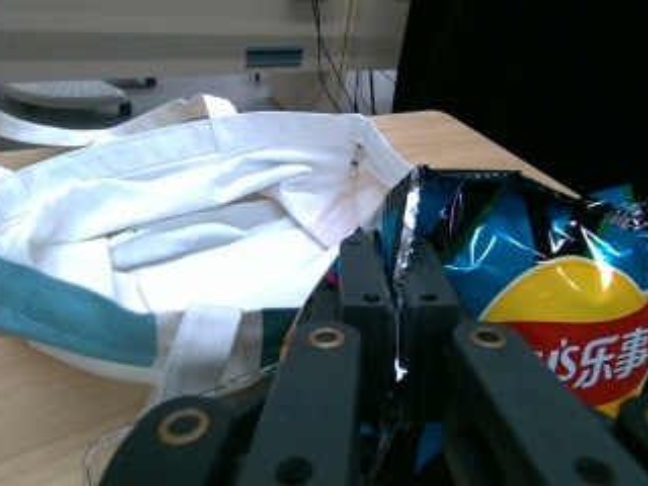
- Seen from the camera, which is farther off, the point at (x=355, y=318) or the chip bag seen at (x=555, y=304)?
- the chip bag seen at (x=555, y=304)
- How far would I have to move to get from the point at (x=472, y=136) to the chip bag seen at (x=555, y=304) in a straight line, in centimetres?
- around 59.5 cm
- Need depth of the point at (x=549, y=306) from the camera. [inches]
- around 4.2 in
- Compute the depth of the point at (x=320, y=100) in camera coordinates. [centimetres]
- around 184.2 cm
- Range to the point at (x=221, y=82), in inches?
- around 90.6 in
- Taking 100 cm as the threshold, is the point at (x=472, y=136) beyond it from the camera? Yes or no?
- no
